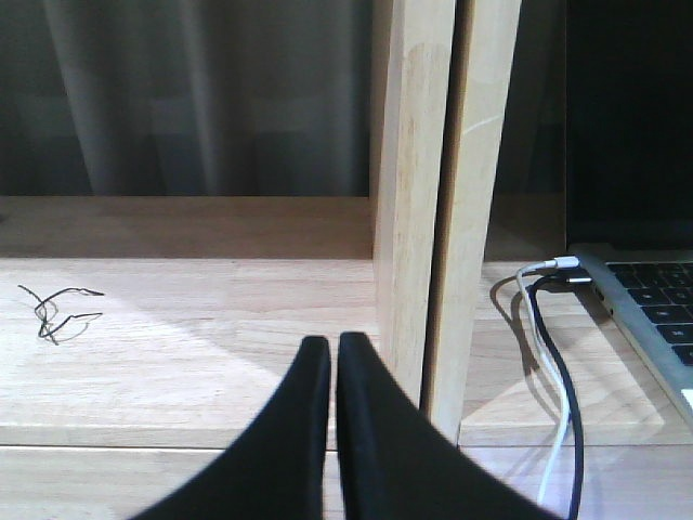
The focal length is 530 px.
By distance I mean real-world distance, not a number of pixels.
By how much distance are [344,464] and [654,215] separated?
44.0cm

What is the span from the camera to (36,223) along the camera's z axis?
0.51 metres

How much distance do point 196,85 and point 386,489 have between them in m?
0.58

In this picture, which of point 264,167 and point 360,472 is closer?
point 360,472

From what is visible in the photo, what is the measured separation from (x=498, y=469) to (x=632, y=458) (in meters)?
0.07

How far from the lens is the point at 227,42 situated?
0.57 m

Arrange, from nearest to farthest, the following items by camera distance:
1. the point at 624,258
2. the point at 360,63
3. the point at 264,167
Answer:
the point at 624,258, the point at 360,63, the point at 264,167

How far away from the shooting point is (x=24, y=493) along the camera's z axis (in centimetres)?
32.7

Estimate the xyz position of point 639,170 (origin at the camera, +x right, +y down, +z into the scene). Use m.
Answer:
(0.248, -0.054, 0.436)

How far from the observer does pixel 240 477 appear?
0.07 meters

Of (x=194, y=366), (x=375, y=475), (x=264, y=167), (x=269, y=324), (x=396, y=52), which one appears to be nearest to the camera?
(x=375, y=475)

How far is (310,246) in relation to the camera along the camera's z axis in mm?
466

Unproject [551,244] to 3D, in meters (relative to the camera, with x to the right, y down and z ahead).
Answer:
(0.190, 0.006, 0.468)

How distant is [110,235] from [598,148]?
426 mm

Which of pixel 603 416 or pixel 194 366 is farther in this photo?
pixel 194 366

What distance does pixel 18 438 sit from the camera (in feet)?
0.99

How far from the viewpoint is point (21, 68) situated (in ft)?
1.99

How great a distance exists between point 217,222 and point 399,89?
0.33 meters

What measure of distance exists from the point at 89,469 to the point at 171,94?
0.42 m

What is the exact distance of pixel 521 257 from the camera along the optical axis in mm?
452

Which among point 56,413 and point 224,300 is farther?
point 224,300

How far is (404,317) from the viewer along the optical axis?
25.6cm

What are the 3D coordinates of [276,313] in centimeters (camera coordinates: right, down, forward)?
(-4.1, 5.5, 38.3)
